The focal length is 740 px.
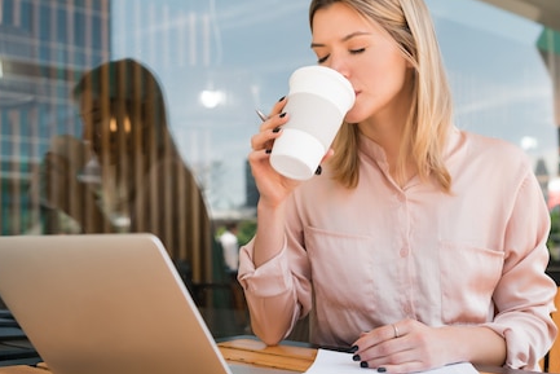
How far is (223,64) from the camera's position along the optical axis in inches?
119

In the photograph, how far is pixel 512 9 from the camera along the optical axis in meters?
4.15

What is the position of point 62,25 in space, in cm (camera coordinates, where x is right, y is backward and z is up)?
(-67, -232, 50)

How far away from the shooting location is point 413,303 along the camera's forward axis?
4.10 feet

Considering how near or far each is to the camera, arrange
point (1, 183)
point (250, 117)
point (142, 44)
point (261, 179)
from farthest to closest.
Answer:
point (250, 117) > point (142, 44) > point (1, 183) > point (261, 179)

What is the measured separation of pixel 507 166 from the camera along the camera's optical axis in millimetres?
1306

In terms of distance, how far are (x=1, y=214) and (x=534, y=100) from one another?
325cm

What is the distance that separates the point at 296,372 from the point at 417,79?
667 millimetres

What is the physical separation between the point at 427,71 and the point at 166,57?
1568mm

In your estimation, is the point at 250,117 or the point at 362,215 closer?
the point at 362,215

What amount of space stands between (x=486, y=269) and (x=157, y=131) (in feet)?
5.75

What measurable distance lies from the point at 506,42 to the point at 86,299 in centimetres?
395

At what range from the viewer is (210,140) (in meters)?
2.95

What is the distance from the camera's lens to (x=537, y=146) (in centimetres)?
426

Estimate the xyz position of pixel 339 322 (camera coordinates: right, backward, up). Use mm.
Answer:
(107, -1315, -244)

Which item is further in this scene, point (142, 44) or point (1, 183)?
point (142, 44)

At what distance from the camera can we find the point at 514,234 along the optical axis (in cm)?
124

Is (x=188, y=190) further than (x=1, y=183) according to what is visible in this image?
Yes

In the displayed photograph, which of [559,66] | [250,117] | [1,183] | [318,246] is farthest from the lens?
[559,66]

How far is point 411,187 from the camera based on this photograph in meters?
1.31

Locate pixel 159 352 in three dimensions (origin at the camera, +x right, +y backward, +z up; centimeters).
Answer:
(-11, -67, -15)

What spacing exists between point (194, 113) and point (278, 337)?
1780mm

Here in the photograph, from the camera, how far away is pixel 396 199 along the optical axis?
1311mm
